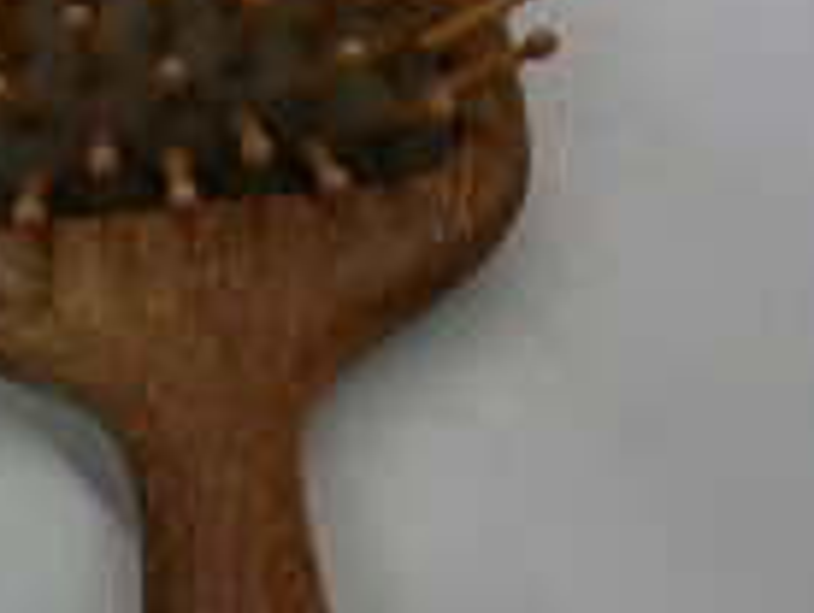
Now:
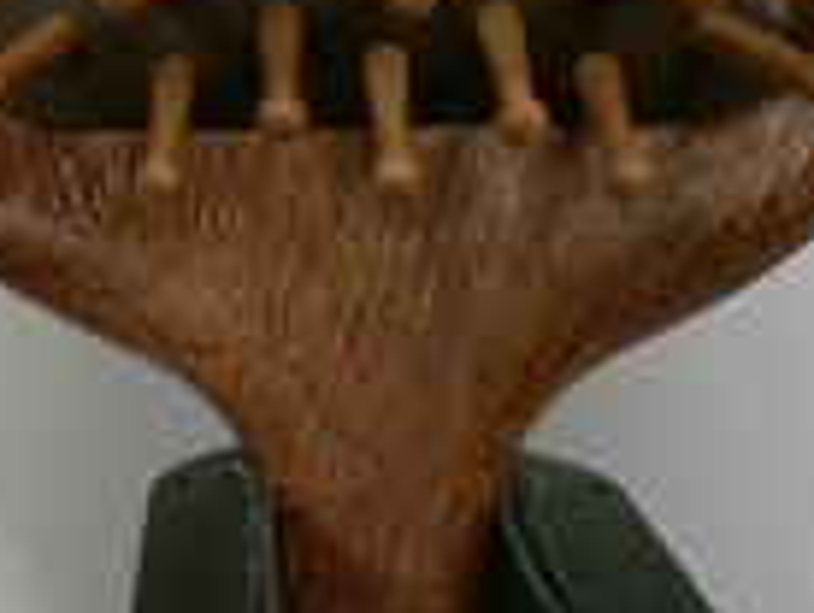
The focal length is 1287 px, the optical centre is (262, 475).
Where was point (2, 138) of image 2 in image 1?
moved
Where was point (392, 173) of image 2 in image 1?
moved
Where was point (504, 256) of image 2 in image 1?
moved
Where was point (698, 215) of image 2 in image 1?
on the gripper
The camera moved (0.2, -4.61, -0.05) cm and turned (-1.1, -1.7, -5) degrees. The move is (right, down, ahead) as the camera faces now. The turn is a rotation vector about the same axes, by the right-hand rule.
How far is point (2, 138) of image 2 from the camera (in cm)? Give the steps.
Match in image 1: it moved, so can't triangulate
Estimated depth ≈ 8.4 cm
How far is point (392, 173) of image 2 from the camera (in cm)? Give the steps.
Match in image 1: it moved, so can't triangulate
Estimated depth ≈ 7.8 cm
